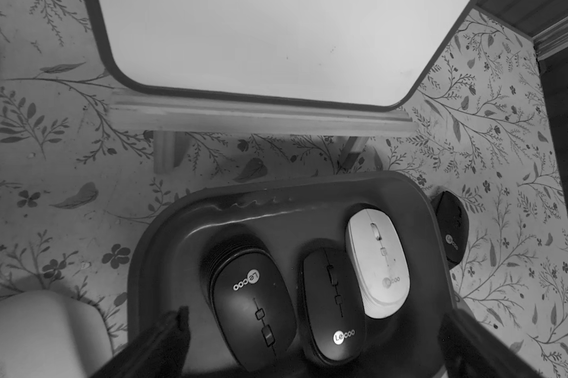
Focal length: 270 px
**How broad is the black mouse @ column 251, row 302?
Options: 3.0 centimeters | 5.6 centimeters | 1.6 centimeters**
5.6 centimeters

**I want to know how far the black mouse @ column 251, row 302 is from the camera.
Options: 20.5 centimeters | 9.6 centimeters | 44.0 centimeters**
20.5 centimeters

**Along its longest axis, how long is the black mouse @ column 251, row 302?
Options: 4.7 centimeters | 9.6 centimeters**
9.6 centimeters

